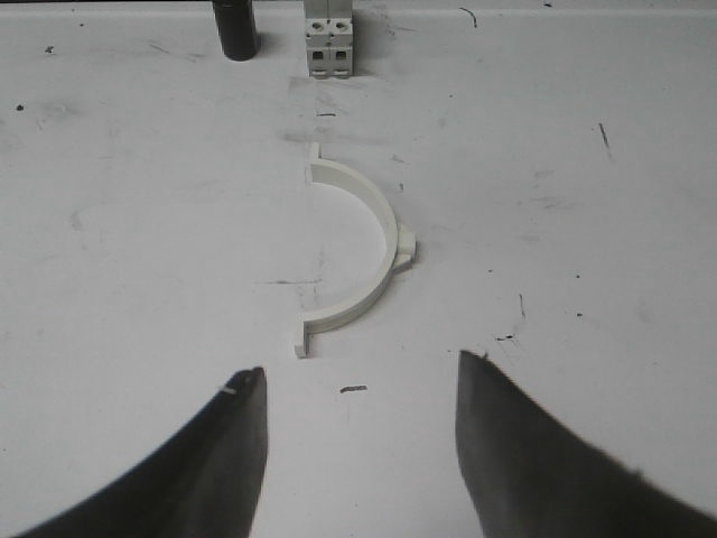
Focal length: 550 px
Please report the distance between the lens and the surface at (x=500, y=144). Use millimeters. Relative to the camera, the surface at (x=500, y=144) sits at a depth of 417 millimeters.
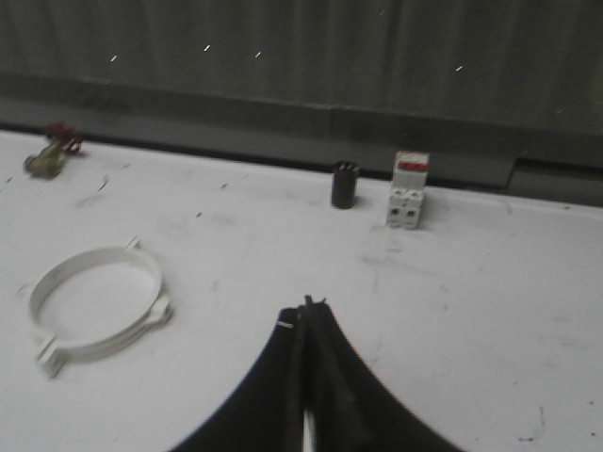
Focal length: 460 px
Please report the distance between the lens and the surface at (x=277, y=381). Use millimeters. Relative to the camera, the surface at (x=277, y=381) sits at a depth of 79 millimeters.
